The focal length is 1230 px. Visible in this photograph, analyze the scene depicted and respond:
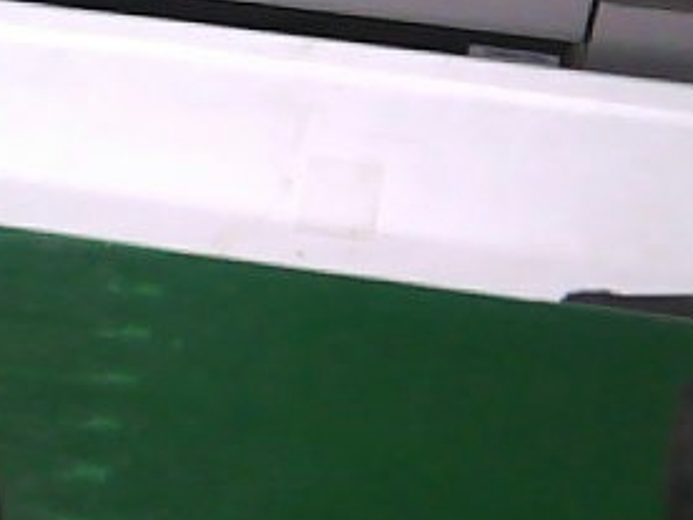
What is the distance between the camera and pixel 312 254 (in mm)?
442

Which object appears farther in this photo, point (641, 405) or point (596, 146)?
point (596, 146)

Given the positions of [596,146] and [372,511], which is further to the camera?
[596,146]

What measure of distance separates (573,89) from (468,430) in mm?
216

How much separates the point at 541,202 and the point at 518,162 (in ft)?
0.070

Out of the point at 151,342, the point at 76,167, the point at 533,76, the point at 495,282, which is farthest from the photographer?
the point at 533,76

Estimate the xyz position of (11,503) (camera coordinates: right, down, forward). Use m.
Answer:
(-0.083, 0.060, 0.311)

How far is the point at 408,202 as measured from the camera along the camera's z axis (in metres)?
0.458

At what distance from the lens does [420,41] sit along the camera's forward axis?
0.521 metres

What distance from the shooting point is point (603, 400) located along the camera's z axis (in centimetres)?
33.0

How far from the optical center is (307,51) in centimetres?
51.0

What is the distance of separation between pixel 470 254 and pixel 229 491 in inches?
6.31

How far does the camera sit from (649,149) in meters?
0.476

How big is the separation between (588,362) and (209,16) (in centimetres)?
26.6

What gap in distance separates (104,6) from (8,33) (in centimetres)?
4.5

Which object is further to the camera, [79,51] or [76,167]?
[79,51]

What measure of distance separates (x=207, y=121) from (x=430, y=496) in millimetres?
217

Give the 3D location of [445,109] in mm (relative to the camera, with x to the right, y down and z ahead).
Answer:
(40, -60, 488)

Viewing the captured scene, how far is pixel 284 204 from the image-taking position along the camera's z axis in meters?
0.456

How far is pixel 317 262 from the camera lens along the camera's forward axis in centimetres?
44.0

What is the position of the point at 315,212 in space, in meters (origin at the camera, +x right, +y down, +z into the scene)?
(-0.012, -0.018, 0.453)

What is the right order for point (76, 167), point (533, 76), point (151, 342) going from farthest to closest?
point (533, 76)
point (76, 167)
point (151, 342)

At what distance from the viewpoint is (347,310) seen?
346mm
